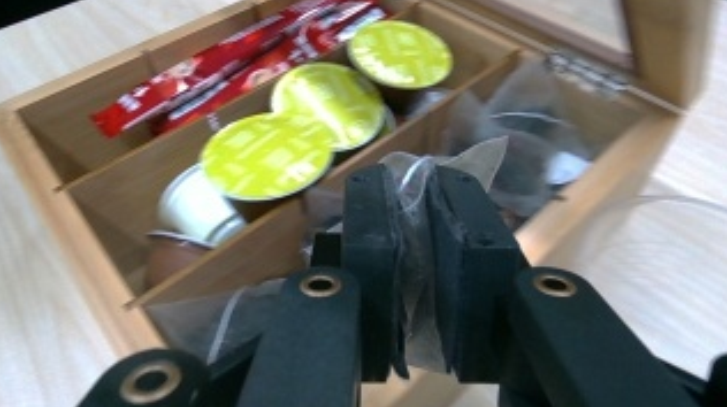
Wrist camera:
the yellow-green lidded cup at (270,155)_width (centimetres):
5.3
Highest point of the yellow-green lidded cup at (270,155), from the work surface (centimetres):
8.2
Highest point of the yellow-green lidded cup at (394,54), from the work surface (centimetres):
7.9
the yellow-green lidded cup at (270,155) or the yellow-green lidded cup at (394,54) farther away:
yellow-green lidded cup at (394,54)
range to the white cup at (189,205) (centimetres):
22.2
